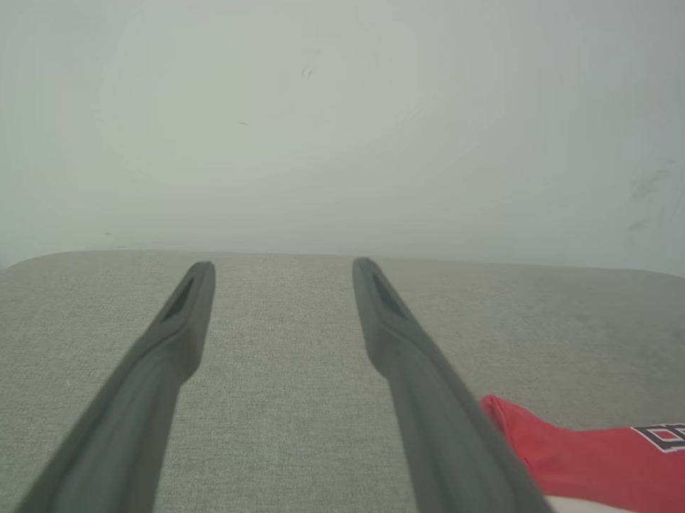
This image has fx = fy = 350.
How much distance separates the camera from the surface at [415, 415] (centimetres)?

Roughly 6.7 centimetres.

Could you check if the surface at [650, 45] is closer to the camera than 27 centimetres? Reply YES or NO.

NO.

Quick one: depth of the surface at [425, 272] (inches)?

Roughly 19.8 inches.

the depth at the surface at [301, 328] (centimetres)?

Roughly 34.6 centimetres.

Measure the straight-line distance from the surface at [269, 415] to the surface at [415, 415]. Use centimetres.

Roughly 21.9 centimetres.

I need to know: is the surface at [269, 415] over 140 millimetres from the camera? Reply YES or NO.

YES.

